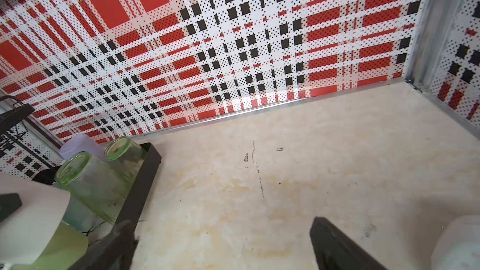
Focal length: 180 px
Along the tool axis, the mug at (15, 242) sits beyond the tool tip by 65mm.
Lining my fingers up with the mug at (15, 242) takes a sideways move of 229mm left.
The gripper's vertical error to the mug at (15, 242), expressed in its own frame, is 105mm down.
